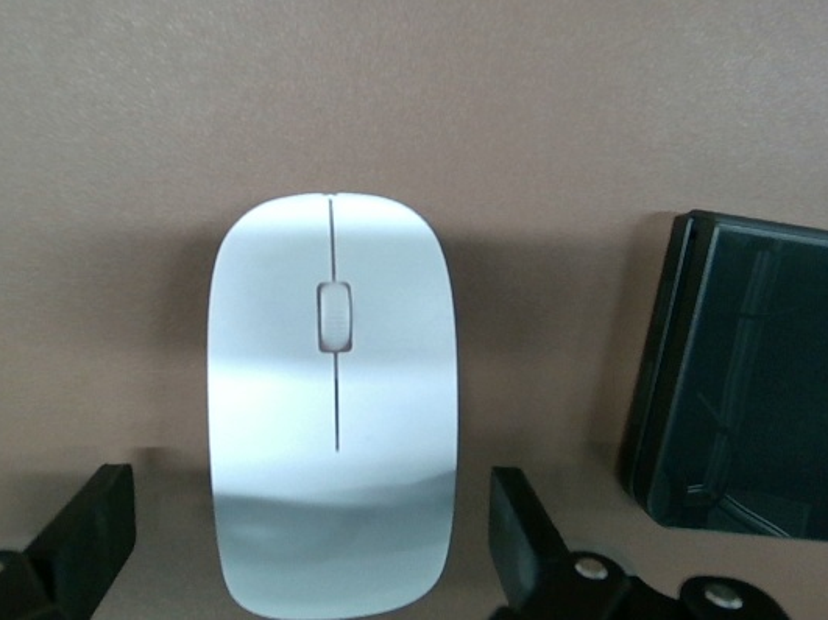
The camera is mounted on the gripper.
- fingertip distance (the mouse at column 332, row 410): 4 cm
